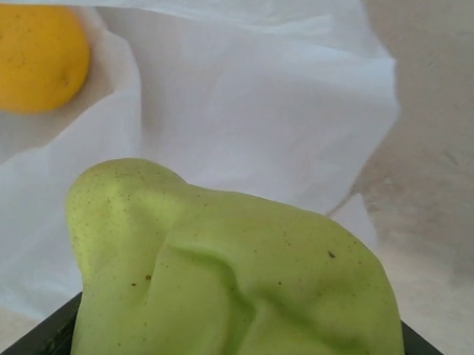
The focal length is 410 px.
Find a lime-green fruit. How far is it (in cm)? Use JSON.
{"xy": [235, 309], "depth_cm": 7.3}
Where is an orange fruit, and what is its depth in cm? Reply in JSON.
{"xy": [39, 39], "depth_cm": 22.1}
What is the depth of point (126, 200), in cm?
8.9
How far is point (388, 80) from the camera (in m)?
0.19
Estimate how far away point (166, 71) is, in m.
0.24
